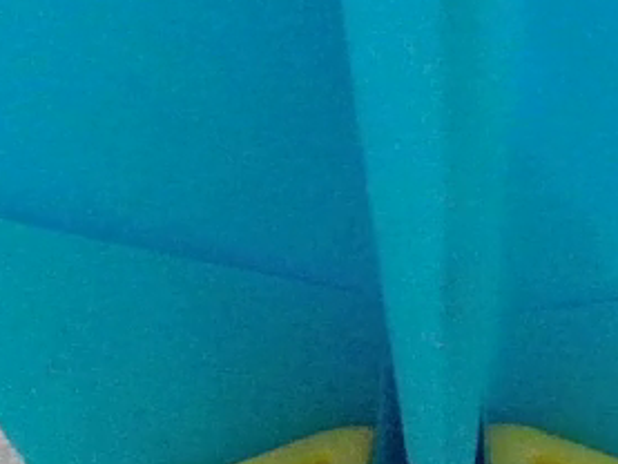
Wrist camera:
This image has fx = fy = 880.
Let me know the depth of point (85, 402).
9.0 centimetres

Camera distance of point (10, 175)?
8.3 centimetres

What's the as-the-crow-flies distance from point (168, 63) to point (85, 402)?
3.4 centimetres

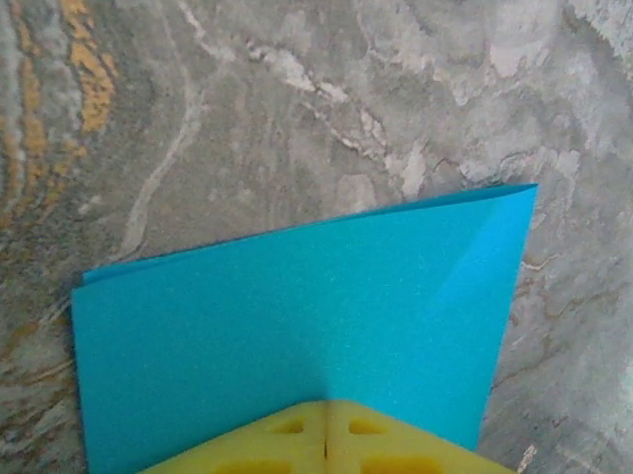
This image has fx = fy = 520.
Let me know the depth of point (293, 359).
8.2 centimetres

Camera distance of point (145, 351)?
6.4 centimetres

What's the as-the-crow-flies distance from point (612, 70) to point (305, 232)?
10.0 centimetres

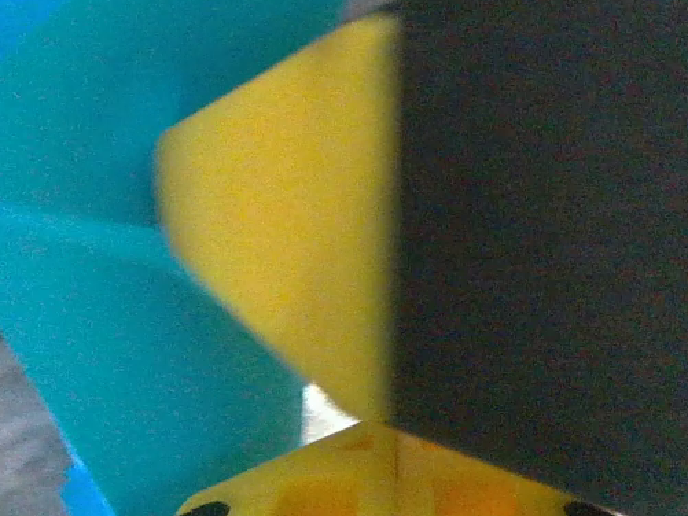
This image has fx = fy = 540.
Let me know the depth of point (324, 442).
8.1 centimetres

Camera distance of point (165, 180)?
6.9 centimetres

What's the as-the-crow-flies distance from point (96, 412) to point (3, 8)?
5.1 centimetres

